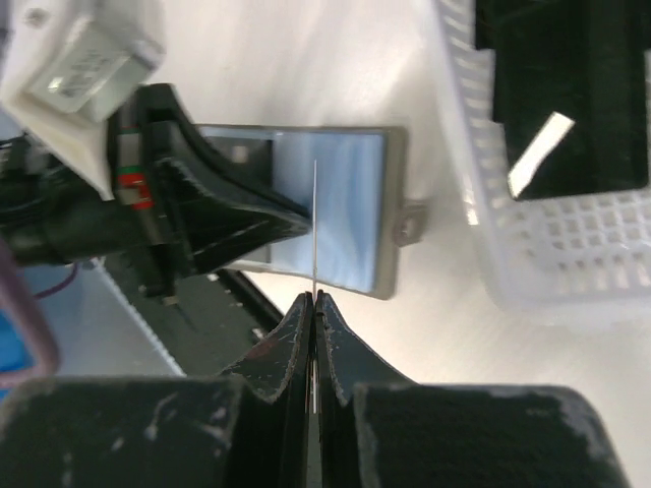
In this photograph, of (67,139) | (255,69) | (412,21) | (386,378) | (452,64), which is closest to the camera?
(386,378)

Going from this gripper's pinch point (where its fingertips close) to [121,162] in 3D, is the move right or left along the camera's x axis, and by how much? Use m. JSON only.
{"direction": "left", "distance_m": 0.078}

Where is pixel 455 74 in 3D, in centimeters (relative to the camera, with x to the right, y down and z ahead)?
(5.6, -7.5, 17.2)

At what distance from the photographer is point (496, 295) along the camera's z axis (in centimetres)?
17.3

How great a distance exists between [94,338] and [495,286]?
484 mm

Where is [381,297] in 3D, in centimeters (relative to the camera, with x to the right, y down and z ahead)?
(3.6, 3.2, 25.3)

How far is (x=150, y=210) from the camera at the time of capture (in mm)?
175

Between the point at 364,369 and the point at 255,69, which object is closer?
the point at 364,369

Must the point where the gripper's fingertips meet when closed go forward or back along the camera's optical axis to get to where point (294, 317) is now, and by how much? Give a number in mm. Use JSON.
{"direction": "back", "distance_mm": 34}

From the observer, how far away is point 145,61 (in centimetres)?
13.1

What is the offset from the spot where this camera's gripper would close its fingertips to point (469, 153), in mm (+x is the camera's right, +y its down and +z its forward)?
(65, -61, 21)

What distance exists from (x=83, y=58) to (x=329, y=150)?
0.486 ft

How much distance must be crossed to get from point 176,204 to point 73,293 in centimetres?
40.5

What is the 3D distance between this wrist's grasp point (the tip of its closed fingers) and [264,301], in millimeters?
176

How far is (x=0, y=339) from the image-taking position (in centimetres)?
60.1

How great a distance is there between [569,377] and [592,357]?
16mm

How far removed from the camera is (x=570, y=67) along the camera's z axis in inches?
6.73

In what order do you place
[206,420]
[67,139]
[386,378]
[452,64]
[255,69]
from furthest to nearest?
[255,69] → [452,64] → [67,139] → [386,378] → [206,420]

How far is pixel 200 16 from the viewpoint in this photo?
0.30 m

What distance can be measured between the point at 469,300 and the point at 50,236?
0.698 ft

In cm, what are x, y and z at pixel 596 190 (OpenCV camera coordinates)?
(11.9, -2.5, 17.3)

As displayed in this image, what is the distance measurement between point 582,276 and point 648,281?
0.089ft

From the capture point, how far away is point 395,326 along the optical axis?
0.826ft

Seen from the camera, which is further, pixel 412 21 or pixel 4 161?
pixel 412 21

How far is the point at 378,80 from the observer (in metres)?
0.23

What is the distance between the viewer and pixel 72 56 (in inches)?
4.79
